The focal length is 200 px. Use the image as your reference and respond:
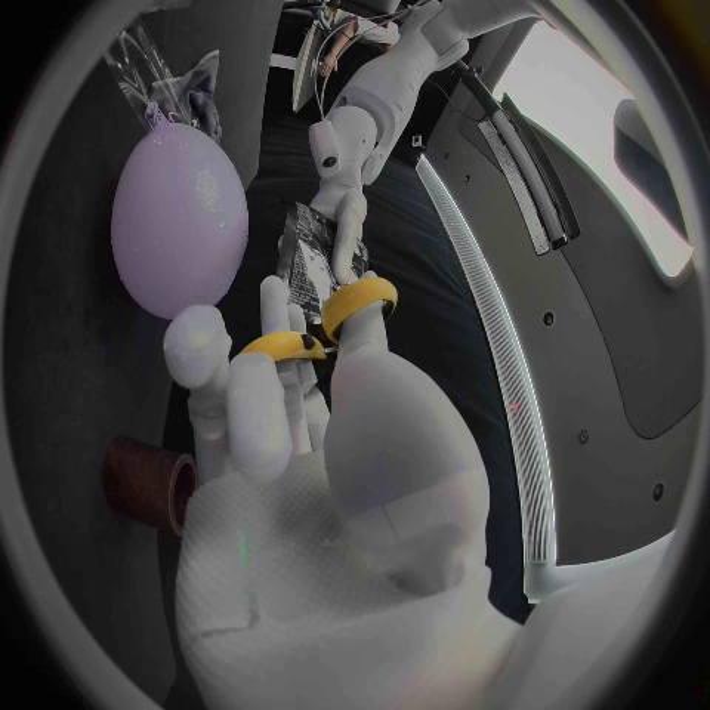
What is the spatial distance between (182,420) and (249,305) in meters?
0.429

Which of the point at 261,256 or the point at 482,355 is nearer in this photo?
the point at 261,256

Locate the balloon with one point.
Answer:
(178, 215)

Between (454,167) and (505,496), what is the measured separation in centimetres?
247.7

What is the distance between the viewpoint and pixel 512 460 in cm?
100.6

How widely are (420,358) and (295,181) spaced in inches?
49.80

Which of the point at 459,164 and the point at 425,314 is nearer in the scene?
the point at 425,314

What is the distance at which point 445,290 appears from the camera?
4.426ft

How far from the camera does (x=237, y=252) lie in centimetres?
19.0

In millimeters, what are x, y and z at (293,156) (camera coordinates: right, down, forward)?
(-473, -1343, 1338)

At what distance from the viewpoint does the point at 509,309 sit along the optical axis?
3.787ft

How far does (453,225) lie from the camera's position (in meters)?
1.682

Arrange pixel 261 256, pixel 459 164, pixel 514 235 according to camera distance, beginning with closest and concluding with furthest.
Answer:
pixel 261 256, pixel 514 235, pixel 459 164

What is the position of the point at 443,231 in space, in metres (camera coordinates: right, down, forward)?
(0.942, -0.988, 1.743)

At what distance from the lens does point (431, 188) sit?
2.007 m

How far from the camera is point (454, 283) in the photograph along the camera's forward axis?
144.4 cm

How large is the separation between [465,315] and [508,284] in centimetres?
39.5

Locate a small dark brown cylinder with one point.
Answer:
(147, 479)

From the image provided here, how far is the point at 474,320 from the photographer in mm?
1360
